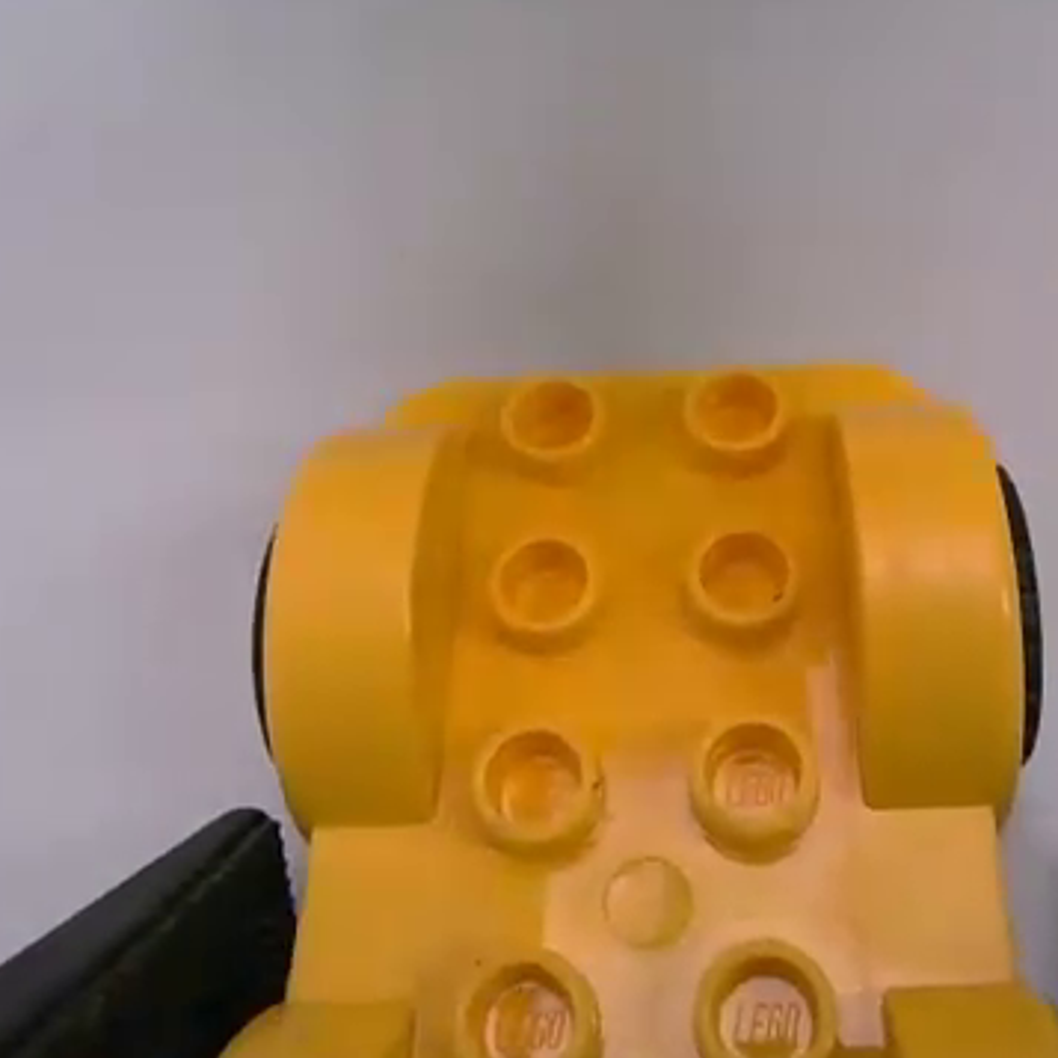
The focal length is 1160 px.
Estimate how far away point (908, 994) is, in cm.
7.0
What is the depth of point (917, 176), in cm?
14.7
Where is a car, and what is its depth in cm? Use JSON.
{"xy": [641, 718], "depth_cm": 8.1}
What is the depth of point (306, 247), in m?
0.145
